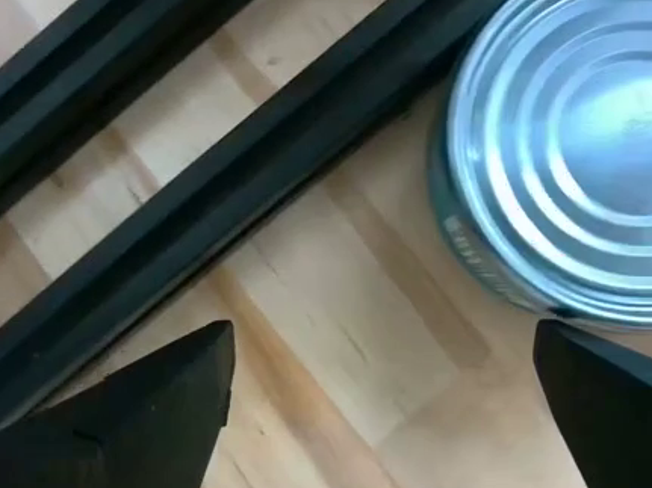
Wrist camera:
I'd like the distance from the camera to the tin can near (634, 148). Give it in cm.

9.8 centimeters

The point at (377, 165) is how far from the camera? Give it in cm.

13.9 centimeters

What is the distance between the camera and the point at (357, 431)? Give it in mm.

134 millimeters

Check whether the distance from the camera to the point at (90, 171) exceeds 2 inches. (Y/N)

Y

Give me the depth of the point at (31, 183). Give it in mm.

147 millimeters

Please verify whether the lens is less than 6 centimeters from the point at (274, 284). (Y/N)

N

